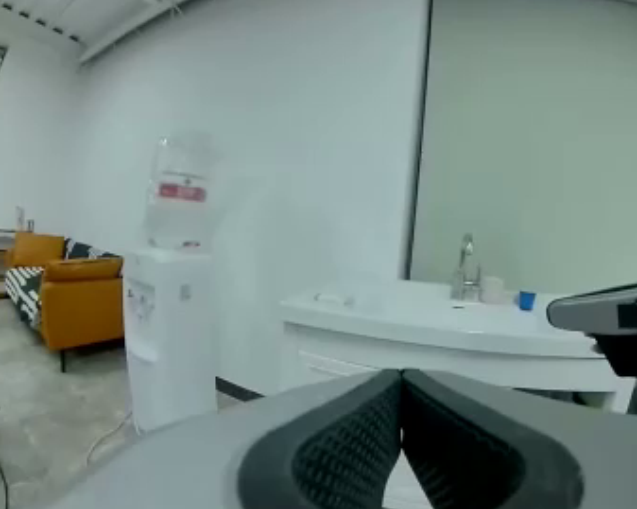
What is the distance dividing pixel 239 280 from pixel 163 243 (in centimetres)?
50.7

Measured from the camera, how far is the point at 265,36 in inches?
61.44

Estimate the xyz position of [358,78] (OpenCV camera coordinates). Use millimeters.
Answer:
(159, -866, 1255)

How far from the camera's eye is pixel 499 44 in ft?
3.408

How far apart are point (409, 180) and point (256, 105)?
100.8 centimetres

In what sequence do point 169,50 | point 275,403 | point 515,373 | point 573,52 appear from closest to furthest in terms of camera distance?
1. point 275,403
2. point 515,373
3. point 573,52
4. point 169,50

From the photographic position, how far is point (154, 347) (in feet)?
3.614

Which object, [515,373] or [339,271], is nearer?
[515,373]

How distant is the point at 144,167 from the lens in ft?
6.772

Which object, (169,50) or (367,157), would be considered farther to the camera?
(169,50)

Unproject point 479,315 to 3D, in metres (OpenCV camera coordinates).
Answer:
(0.513, 0.210, 0.825)

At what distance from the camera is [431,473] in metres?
0.081

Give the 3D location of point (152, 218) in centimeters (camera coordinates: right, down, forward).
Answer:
(-67.2, -13.2, 112.9)

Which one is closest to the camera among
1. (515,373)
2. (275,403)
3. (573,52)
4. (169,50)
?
(275,403)

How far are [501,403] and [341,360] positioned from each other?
74.6cm

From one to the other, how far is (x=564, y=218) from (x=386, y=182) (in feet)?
2.753

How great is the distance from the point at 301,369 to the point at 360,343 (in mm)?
210

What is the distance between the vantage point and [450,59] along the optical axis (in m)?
1.167

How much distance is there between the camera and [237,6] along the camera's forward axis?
5.638ft

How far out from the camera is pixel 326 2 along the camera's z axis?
136.3 centimetres

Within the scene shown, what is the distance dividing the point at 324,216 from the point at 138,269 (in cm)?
81.1

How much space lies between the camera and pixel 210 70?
177.7cm
